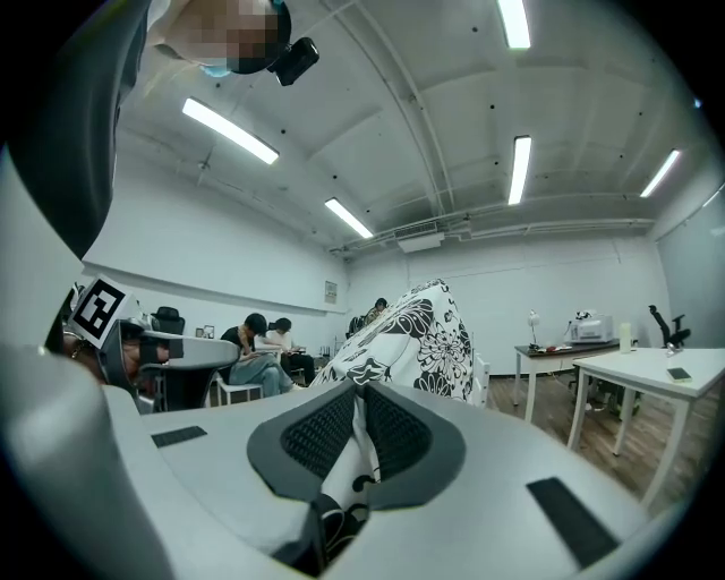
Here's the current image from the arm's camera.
Point (256, 206) and point (256, 364) differ in depth, and the closer of them is point (256, 364).
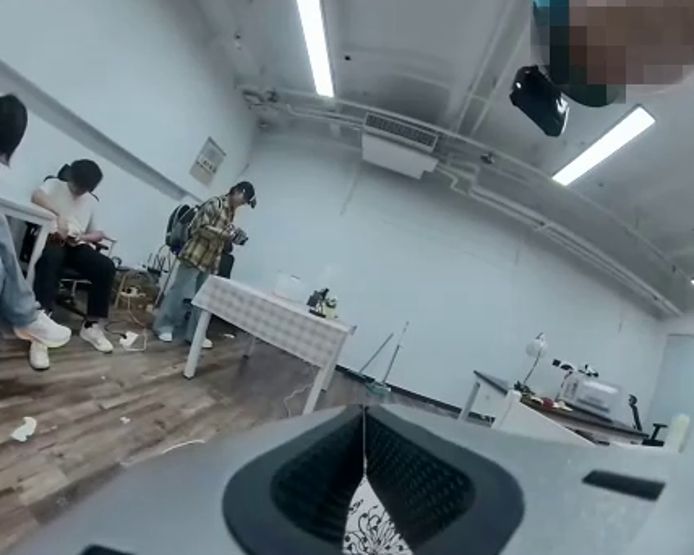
Point (511, 349) and point (354, 328) differ in depth, and the closer of them is point (354, 328).
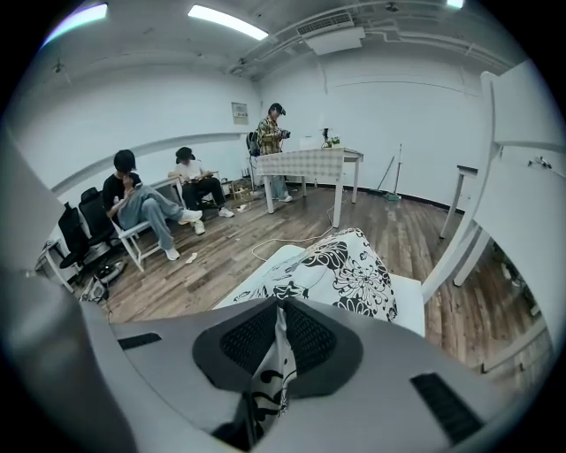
Point (329, 177) and point (302, 226) differ in depth, and the closer of them is point (329, 177).
